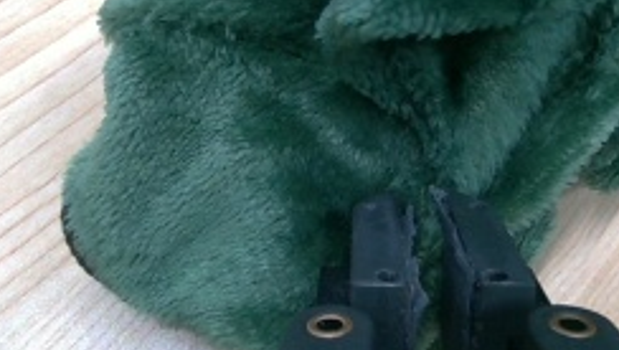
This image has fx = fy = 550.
**At what distance from the camera does the cloth at x=333, y=92 appear?
A) 4 centimeters
B) 9 centimeters
C) 3 centimeters
D) 6 centimeters**
B

**Distance of the surface at x=402, y=112 from the lens?
A) 9 centimeters
B) 6 centimeters
C) 15 centimeters
D) 4 centimeters**
A

**Distance of the surface at x=379, y=282 from the lens?
A) 8 centimeters
B) 11 centimeters**
A

**Seen from the camera, which is farther off, the surface at x=110, y=74 or the surface at x=26, y=178?
A) the surface at x=110, y=74
B) the surface at x=26, y=178**
B

**how far away is the surface at x=534, y=97 from the camera in this shot
A) 2 centimeters
B) 20 centimeters
C) 4 centimeters
D) 9 centimeters**
D

**What's the camera's distance to the surface at x=587, y=64?
A) 9 centimeters
B) 13 centimeters
C) 4 centimeters
D) 6 centimeters**
A

